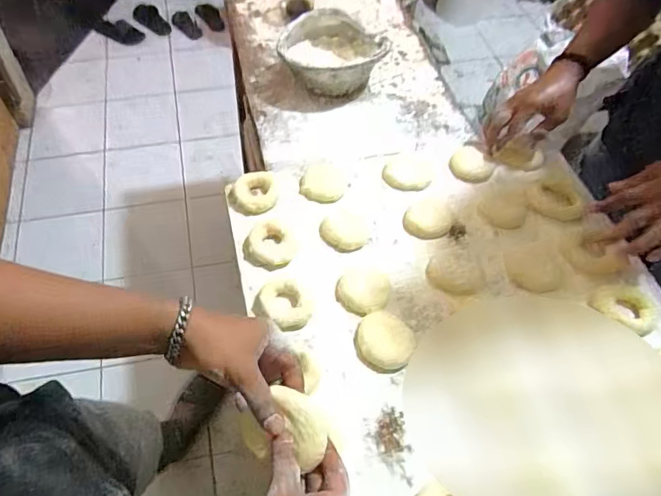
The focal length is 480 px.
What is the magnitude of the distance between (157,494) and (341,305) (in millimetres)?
981

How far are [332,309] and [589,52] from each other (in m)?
0.628

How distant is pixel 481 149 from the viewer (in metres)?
0.866

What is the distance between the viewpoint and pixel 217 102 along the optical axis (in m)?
2.133

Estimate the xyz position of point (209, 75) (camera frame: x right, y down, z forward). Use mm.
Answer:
(-585, -827, 2231)

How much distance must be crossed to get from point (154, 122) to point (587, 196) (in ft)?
5.949

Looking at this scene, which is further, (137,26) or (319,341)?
(137,26)

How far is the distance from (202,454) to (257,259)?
0.885 meters

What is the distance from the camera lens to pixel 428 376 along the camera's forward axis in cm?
64.7

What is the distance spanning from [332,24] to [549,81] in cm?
41.7

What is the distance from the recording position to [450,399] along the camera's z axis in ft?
2.045

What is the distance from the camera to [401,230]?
76.2 centimetres

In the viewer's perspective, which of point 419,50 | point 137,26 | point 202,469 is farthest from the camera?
point 137,26

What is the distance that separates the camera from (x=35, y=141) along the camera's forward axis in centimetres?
189.7

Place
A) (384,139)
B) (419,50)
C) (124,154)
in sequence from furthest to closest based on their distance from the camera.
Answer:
(124,154) > (419,50) > (384,139)

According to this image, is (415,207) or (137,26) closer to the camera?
(415,207)

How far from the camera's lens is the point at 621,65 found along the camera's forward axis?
1.560 meters

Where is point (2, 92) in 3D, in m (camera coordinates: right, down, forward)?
(-1.309, -0.623, 1.752)

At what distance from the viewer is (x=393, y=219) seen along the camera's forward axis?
0.772 metres

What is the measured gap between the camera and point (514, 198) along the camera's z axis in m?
0.821

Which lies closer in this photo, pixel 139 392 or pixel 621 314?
pixel 621 314

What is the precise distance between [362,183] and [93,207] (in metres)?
1.376

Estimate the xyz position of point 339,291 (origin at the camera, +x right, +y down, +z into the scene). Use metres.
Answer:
(0.010, 0.061, 0.690)
